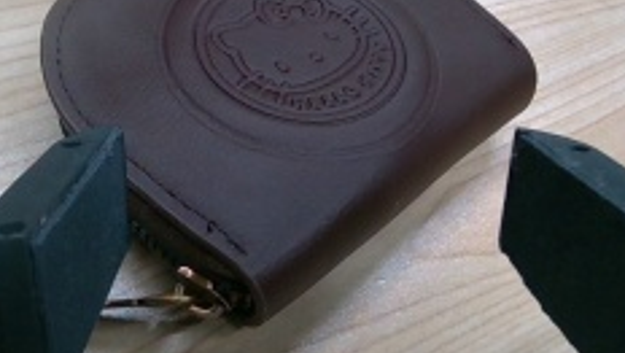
(1) How far back from the lens is the point at (278, 9)? A rough figure will do.
Solution: about 14 cm
(2) Find a brown leather coin pouch. Give the pixel, then the depth in centimetres. It may not be in the frame, in which case answer 'not visible'.
Solution: (289, 84), 13 cm
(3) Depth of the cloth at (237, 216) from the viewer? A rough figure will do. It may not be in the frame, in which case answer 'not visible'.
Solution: not visible
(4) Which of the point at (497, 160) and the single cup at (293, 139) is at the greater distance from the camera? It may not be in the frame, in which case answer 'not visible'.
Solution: not visible
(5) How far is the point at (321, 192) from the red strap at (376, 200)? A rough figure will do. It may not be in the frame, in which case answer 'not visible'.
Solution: not visible
